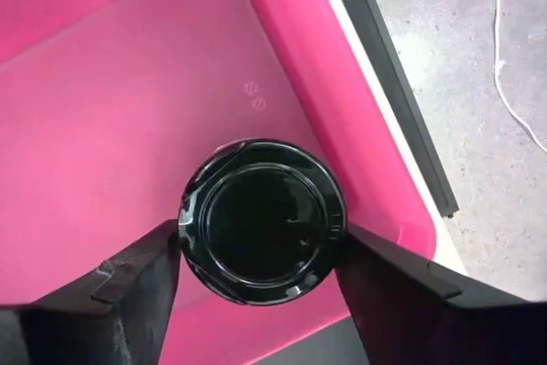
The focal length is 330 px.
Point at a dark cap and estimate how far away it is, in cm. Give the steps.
Position in the image: (261, 221)
Edges: (178, 222), (345, 222)
Apparent span = 345 - 178 = 167 px
True span ≈ 4.5 cm
Depth = focal length · true span / apparent span = 330 · 4.5 / 167 = 8.9 cm
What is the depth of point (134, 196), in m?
0.192
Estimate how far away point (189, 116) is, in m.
0.187
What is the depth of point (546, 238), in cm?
101.5
